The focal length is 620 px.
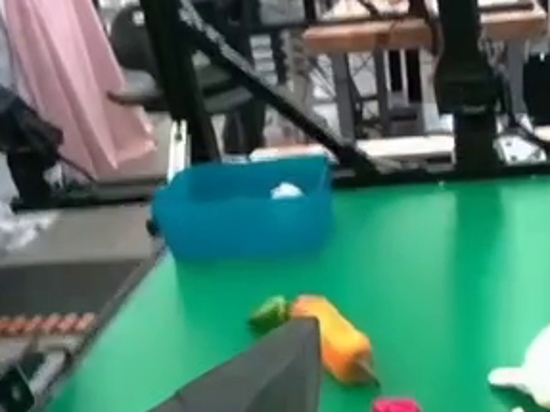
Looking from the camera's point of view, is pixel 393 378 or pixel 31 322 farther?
pixel 31 322

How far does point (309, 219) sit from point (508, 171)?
0.28 m

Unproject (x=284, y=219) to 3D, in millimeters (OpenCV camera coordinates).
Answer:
(13, 15, 680)

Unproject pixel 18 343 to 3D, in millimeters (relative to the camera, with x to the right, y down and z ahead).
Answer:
(-862, 479, 2318)

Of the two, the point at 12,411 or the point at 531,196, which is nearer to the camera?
the point at 12,411

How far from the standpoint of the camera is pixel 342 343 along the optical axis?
18.28 inches

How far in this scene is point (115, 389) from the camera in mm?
526

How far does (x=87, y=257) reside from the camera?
2903mm

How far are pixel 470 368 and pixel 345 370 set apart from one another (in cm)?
9.5

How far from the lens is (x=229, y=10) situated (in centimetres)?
230.6

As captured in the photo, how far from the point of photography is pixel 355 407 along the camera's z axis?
441 millimetres

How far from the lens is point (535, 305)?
50.6cm

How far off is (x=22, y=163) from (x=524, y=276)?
0.69m

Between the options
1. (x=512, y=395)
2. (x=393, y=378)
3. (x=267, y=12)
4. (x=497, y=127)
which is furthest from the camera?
(x=267, y=12)

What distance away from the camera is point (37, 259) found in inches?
117.78

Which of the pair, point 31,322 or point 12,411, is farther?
point 31,322

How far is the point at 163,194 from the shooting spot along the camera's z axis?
2.419 feet

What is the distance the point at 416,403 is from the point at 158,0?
56.2 centimetres

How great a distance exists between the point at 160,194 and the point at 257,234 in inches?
4.83

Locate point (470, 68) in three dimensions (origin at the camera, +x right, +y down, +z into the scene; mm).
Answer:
(227, -161, 704)

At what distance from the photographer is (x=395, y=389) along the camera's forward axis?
1.472 ft

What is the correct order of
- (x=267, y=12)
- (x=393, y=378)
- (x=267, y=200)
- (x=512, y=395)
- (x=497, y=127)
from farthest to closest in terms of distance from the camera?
1. (x=267, y=12)
2. (x=497, y=127)
3. (x=267, y=200)
4. (x=393, y=378)
5. (x=512, y=395)

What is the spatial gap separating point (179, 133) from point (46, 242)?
2501 millimetres
